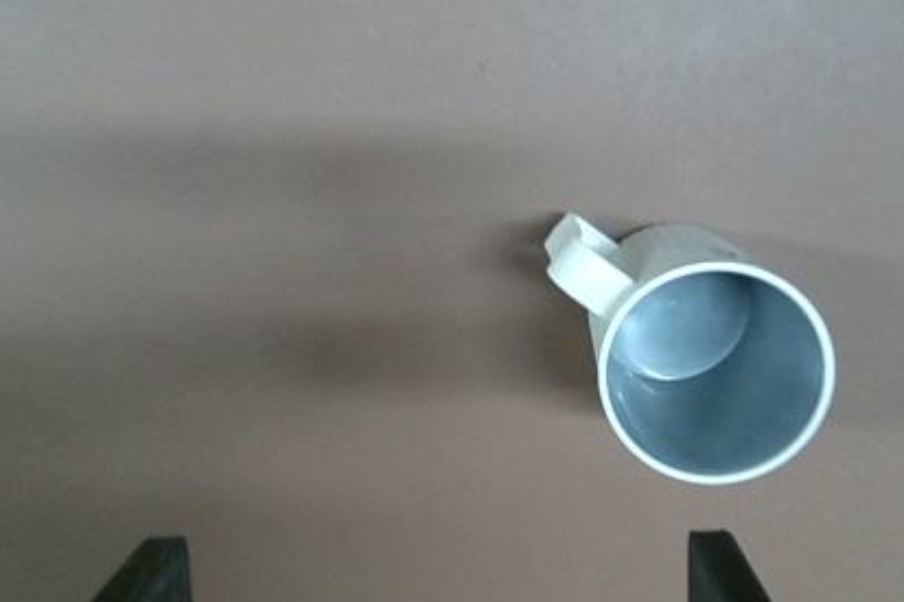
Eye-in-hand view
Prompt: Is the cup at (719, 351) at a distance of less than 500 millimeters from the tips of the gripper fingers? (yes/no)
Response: yes

